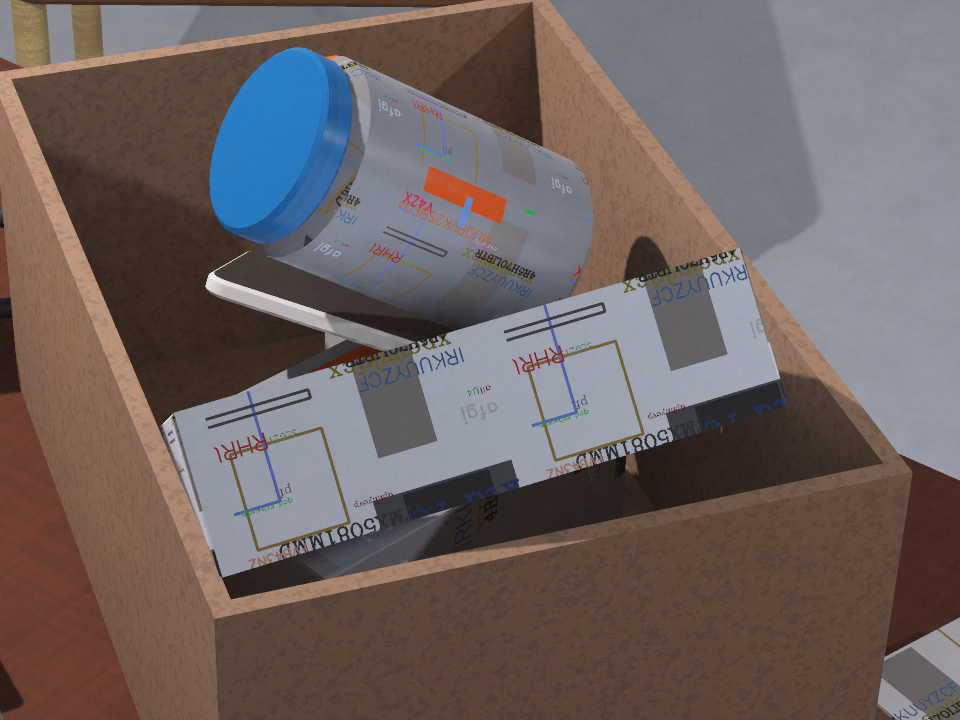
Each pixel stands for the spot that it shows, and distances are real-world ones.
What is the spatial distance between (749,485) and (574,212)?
13.4cm

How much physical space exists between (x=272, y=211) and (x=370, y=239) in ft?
0.137

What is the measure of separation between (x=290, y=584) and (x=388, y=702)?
14.8 centimetres

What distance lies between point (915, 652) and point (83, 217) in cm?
42.6

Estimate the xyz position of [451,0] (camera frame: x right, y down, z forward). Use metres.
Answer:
(-0.022, -0.282, 2.121)

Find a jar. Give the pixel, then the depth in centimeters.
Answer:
(397, 193), 106.8 centimeters

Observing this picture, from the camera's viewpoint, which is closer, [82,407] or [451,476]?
[451,476]

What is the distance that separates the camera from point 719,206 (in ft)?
8.873

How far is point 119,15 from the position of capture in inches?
117.74

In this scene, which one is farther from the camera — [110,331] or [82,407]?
[82,407]

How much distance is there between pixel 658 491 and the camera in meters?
1.213

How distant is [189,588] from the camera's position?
938 mm

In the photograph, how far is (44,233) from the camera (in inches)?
44.07

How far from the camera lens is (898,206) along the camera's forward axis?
2.713 metres

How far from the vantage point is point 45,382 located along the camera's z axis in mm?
1199

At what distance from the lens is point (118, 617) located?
1114 millimetres

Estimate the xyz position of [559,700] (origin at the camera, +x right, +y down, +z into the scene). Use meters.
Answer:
(0.029, 0.124, 0.982)

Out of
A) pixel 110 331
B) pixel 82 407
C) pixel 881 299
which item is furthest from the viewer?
pixel 881 299
